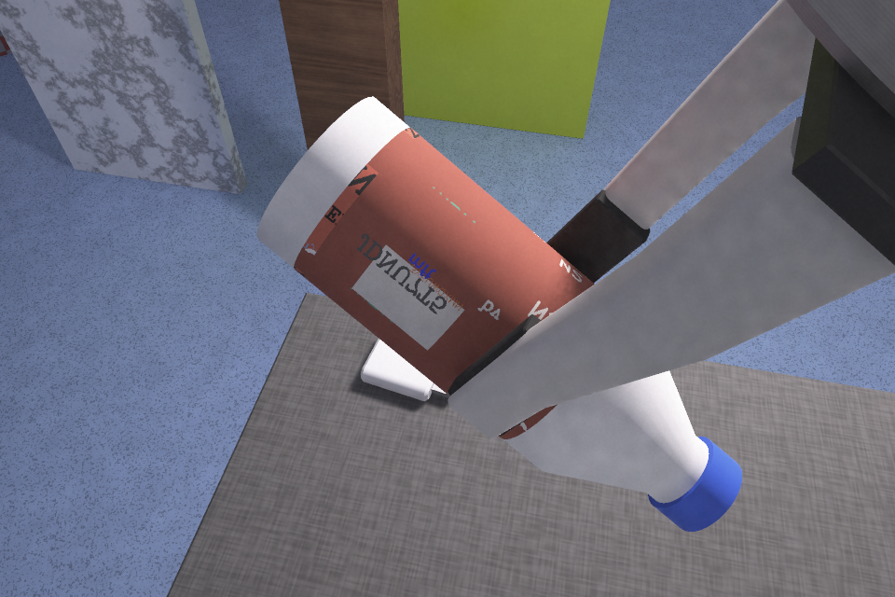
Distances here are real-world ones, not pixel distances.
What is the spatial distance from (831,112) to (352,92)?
1.27m

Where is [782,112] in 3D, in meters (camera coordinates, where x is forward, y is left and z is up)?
(2.140, -1.070, 0.594)

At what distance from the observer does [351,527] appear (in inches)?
15.14

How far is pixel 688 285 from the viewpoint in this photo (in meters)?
0.11

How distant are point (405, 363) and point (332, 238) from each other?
0.25 metres

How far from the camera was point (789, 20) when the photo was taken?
0.18 meters

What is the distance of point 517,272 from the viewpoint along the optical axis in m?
0.20

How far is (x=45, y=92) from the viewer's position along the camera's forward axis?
173.5 centimetres

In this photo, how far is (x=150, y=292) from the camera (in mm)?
1643

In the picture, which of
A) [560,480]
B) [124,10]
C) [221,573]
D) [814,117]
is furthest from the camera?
[124,10]

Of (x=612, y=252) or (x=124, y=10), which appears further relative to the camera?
(x=124, y=10)

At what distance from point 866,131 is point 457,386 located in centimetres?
12.6

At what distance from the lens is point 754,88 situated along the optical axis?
19.1 centimetres

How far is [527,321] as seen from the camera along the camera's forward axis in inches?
6.82

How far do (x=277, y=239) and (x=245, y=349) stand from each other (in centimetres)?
139.9

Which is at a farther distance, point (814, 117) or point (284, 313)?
point (284, 313)

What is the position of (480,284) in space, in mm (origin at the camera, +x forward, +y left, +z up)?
(195, -10, 4)
